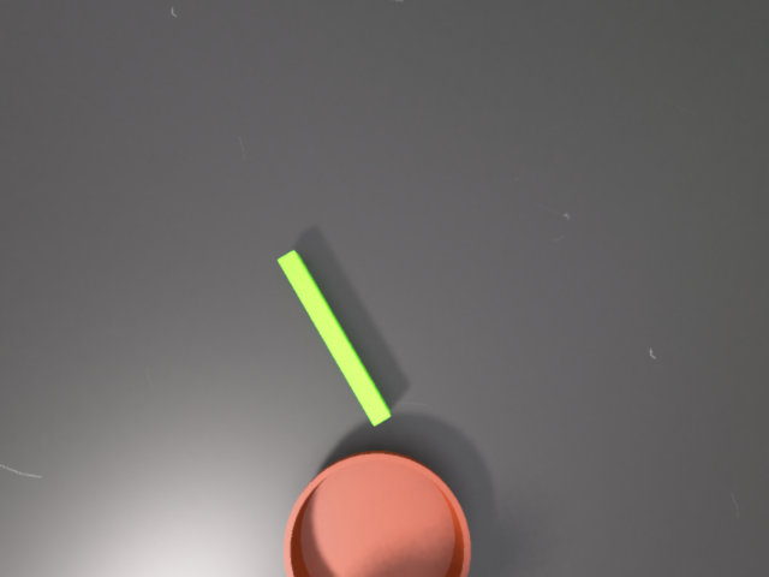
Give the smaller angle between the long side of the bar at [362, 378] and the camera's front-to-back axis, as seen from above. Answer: 29°
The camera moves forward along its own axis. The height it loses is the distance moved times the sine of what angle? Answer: 85°
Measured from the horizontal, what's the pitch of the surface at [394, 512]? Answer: 0°
